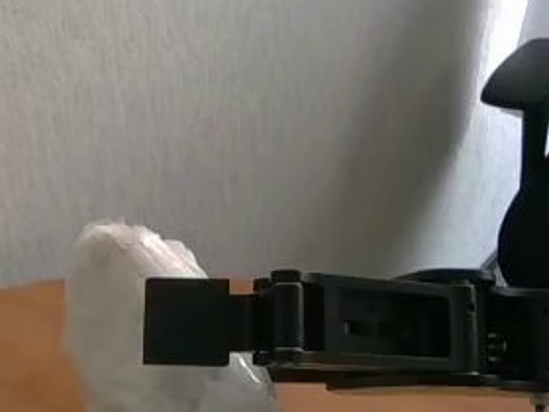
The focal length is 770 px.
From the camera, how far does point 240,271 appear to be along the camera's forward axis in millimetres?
894

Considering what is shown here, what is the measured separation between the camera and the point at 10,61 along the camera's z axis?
1.759 feet

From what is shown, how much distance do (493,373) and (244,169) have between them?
2.169 feet

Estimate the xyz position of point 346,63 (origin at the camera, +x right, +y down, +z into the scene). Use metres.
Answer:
(0.081, -0.167, 0.941)

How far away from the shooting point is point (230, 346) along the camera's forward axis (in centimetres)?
15.9

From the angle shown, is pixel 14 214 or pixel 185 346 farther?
pixel 14 214

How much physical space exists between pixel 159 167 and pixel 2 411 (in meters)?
0.328

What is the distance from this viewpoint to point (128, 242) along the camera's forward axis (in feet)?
0.614

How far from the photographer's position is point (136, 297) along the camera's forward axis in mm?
180

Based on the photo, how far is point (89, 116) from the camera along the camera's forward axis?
2.032ft

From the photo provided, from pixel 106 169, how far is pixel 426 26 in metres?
0.590

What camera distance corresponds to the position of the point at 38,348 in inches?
18.62

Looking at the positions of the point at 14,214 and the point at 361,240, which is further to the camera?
the point at 361,240

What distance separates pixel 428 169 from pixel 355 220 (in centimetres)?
22.1

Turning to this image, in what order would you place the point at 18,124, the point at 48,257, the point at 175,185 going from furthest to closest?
the point at 175,185, the point at 48,257, the point at 18,124

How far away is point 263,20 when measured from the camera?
2.553 feet

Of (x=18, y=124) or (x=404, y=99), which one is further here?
(x=404, y=99)

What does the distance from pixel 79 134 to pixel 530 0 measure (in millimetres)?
978

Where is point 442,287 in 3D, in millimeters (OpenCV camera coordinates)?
(35, 18, 169)

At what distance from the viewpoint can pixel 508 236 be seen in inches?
45.38

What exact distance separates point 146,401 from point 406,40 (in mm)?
946

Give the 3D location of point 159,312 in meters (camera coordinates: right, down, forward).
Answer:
(-0.024, 0.023, 0.160)

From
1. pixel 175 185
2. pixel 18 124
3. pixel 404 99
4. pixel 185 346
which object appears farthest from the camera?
pixel 404 99
